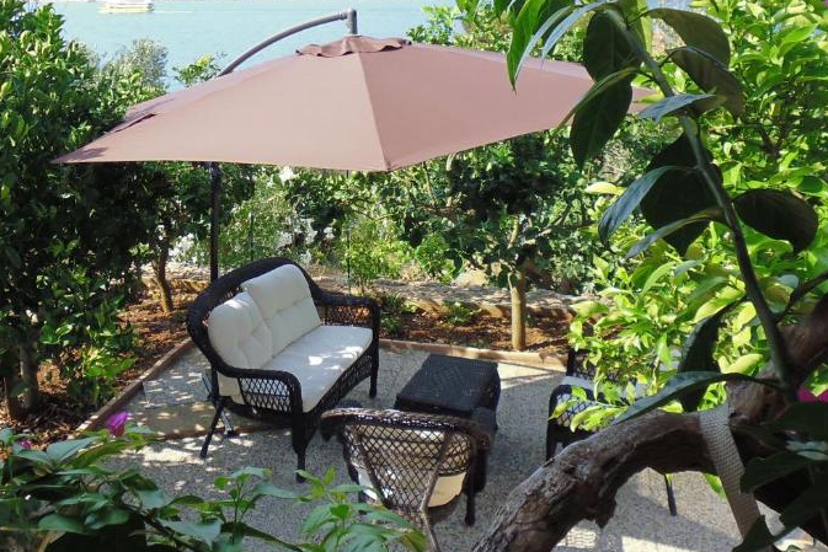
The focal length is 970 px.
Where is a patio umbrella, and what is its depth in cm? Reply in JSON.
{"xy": [347, 111], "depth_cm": 445.1}
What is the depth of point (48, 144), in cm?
499.9
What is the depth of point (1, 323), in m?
4.73
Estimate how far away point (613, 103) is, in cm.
141.2
